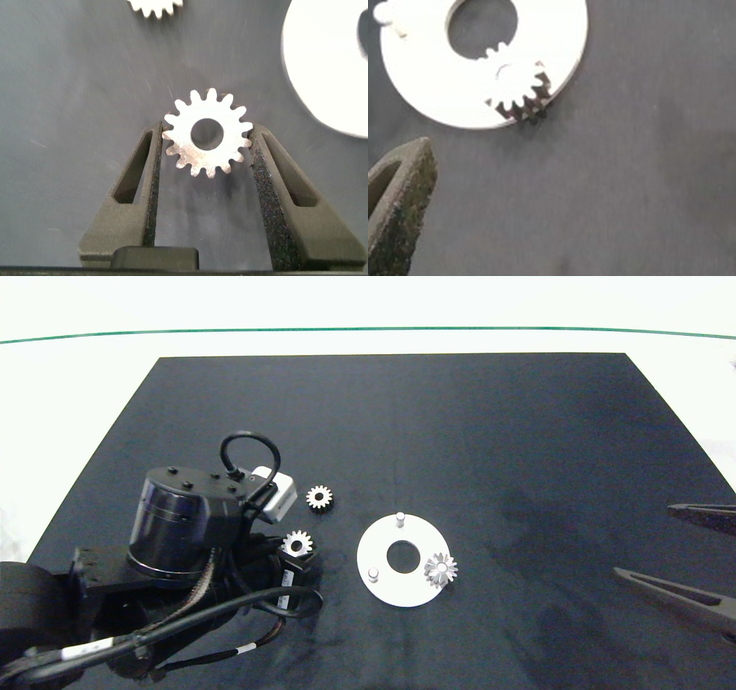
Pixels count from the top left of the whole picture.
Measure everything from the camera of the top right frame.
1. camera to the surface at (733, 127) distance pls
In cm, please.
About 32.5 centimeters.
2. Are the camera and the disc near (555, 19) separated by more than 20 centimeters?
Yep.
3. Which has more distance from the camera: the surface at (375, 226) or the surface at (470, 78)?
That would be the surface at (470, 78).
